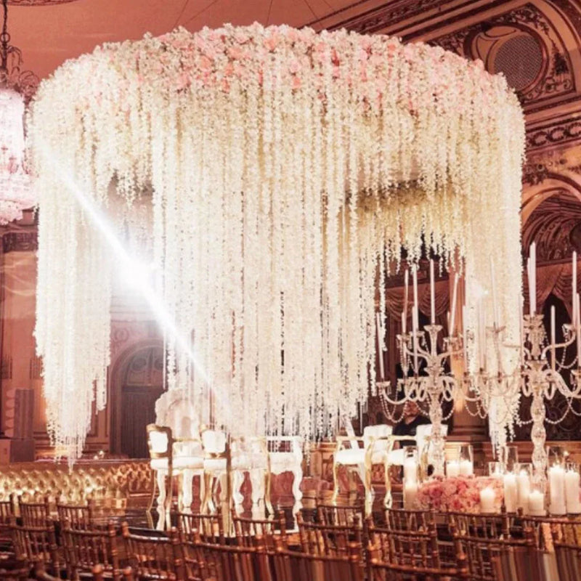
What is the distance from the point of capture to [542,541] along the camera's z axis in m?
5.11

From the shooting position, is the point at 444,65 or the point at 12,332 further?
the point at 12,332

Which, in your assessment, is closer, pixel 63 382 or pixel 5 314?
pixel 63 382

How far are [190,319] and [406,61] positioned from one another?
2340mm

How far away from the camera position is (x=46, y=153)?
7633 mm

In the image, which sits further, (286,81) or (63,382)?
(63,382)

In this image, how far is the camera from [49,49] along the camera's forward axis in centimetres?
1271

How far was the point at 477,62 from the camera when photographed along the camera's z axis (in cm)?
741

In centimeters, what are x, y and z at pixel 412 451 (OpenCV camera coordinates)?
(92, 122, 843)

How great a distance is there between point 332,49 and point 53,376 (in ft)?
11.3

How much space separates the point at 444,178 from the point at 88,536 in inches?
178

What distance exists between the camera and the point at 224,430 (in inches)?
368

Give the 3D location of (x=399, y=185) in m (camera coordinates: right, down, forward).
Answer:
(0.92, -0.88, 9.39)

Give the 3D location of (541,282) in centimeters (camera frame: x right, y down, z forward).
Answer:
(292, -9, 1297)

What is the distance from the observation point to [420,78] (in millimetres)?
7078

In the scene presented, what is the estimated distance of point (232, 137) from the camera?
23.0ft

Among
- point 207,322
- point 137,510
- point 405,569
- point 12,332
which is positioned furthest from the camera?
point 12,332

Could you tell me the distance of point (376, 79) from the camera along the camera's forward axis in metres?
6.97

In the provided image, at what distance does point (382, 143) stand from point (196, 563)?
154 inches

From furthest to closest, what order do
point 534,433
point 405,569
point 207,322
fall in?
point 207,322
point 534,433
point 405,569

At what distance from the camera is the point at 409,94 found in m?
7.11

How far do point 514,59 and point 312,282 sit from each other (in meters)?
4.34

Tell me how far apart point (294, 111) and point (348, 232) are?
10.2ft
